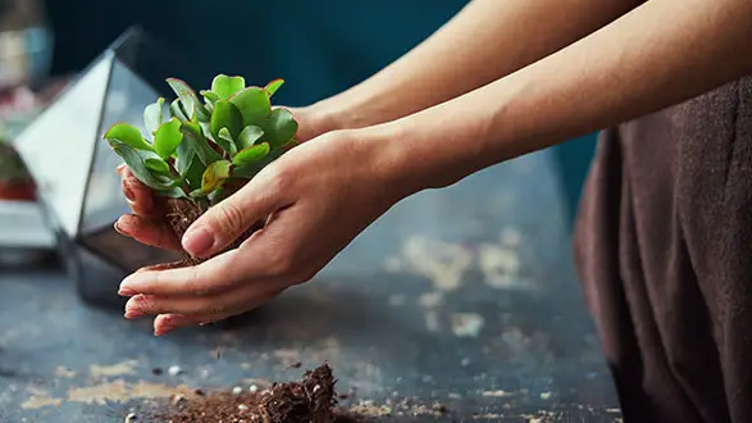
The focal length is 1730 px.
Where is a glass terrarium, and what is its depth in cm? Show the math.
Pixel: (95, 164)
Endpoints: (80, 292), (131, 28)
Size in the image = √((131 − 80)² + (292 − 28)²) = 269 px
Actual size ≈ 19.1 cm
Depth = focal length × actual size / size in the image = 1730 × 19.1 / 269 = 122.8 cm
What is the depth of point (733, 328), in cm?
108.8
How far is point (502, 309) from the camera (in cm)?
125.2
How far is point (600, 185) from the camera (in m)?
1.241
